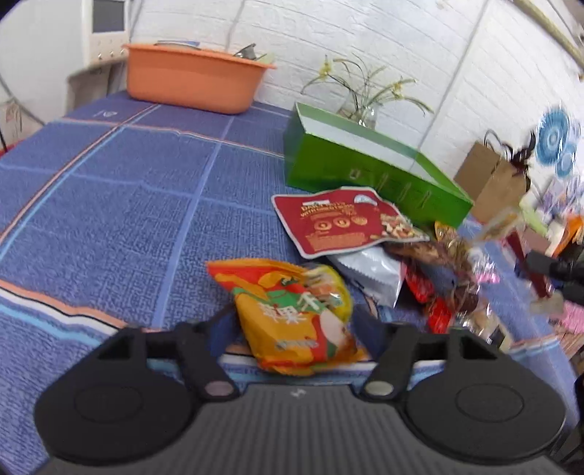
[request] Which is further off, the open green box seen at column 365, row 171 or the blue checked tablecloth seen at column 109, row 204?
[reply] the open green box
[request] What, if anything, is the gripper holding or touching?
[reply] The gripper's dark fingers are around a shiny orange packet, though it isn't clear whether they are touching it.
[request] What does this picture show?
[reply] A dark gripper reaches over a table with a patterned blue cover, with a shiny orange packet between its fingers and a pile of packets, a green box and an orange basin behind.
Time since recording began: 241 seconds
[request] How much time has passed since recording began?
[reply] 241 seconds have passed since recording began.
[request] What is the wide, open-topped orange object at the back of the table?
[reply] A plastic basin or tub
